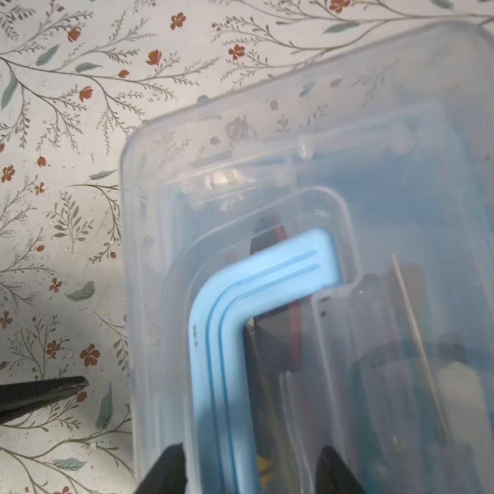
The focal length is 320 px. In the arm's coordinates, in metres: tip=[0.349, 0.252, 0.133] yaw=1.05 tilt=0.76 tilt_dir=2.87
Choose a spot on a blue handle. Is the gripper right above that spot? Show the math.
Blue handle: pixel (231, 325)
Spot straight below the gripper: (258, 453)
Gap right in the picture ≈ -0.010 m
Gap up in the picture ≈ 0.042 m
Picture right, in the arm's axes = (cos(yaw), sin(yaw)) = (cos(1.05), sin(1.05)) = (0.498, 0.867)
Picture up, in the arm's axes = (-sin(yaw), cos(yaw)) = (-0.867, 0.498)
Move = gap right · picture right + gap up · picture up = -0.010 · (0.498, 0.867) + 0.042 · (-0.867, 0.498) = (-0.041, 0.012) m
New position = tip + move = (0.349, 0.252) + (-0.041, 0.012) = (0.308, 0.264) m
Distance to move = √((-0.041)² + 0.012²) = 0.043 m
Lined up (within 0.02 m)? 0.043 ≥ 0.02, so no
